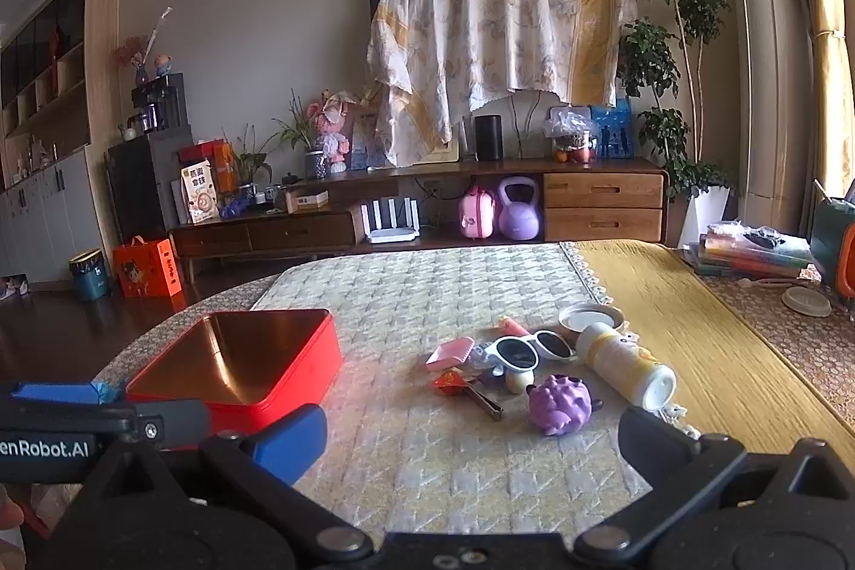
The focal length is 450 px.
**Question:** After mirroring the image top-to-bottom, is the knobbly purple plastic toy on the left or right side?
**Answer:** right

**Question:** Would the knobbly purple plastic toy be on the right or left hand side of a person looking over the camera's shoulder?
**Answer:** right

